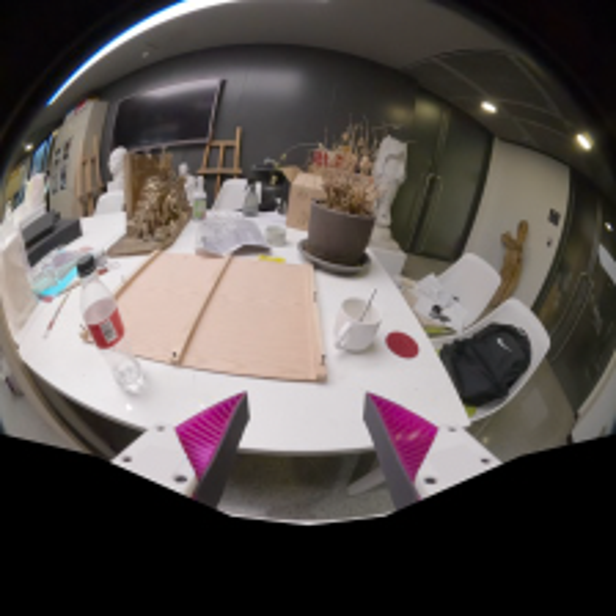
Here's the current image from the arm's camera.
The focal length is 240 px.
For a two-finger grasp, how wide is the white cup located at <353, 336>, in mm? 82
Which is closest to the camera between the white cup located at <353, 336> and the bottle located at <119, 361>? bottle
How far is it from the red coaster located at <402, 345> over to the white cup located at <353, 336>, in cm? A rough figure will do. 17
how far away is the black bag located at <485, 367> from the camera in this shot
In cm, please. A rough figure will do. 75
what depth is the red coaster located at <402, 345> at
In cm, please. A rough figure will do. 55
